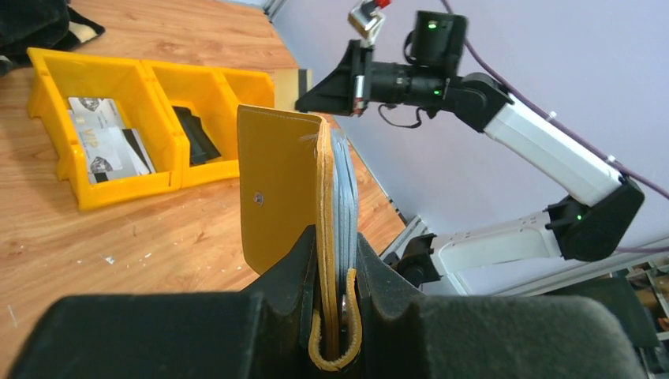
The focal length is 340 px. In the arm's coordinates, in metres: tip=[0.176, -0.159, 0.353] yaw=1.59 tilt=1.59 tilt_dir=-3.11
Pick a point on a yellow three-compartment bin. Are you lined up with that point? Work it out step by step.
Yellow three-compartment bin: at (149, 86)
Spot straight below the gripper: (125, 375)
Gap right in the picture ≈ -0.121 m (measured in the arm's xy plane; from this camera angle, the point appears right of the landing spot)
Gap up in the picture ≈ 0.316 m
Picture right, in the arm's axes = (cos(yaw), sin(yaw)) = (cos(1.59), sin(1.59)) = (-0.019, 1.000)
Picture up, in the arm's axes = (-sin(yaw), cos(yaw)) = (-1.000, -0.019)
Move = gap right × picture right + gap up × picture up = -0.121 × (-0.019, 1.000) + 0.316 × (-1.000, -0.019) = (-0.314, -0.127) m
Goal = tip + move = (0.176, -0.159) + (-0.314, -0.127) = (-0.138, -0.286) m
Distance to move = √((-0.314)² + (-0.127)²) = 0.339 m
Lined up (within 0.02 m)? 0.339 ≥ 0.02, so no
